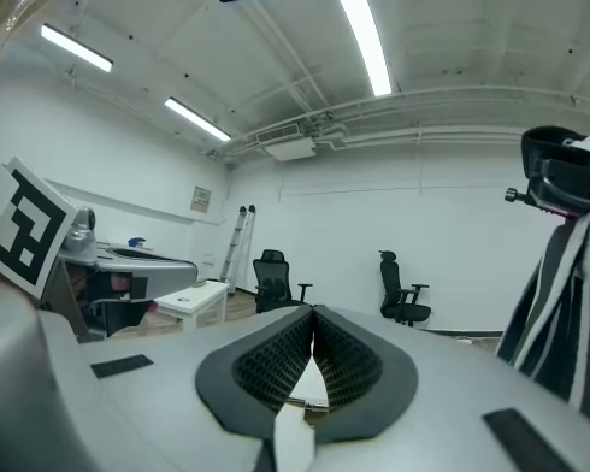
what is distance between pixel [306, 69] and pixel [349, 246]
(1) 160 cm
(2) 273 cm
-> (2)
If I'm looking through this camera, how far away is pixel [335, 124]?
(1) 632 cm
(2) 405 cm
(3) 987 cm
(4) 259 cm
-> (4)
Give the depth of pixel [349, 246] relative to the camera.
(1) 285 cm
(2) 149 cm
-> (1)
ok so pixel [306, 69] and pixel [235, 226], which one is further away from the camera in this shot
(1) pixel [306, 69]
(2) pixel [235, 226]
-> (2)
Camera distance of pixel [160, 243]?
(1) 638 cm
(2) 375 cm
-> (2)
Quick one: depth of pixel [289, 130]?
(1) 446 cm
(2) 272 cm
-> (2)
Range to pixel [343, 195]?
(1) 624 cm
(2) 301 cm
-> (2)
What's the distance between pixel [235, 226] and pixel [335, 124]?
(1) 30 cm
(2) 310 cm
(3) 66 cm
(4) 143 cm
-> (2)
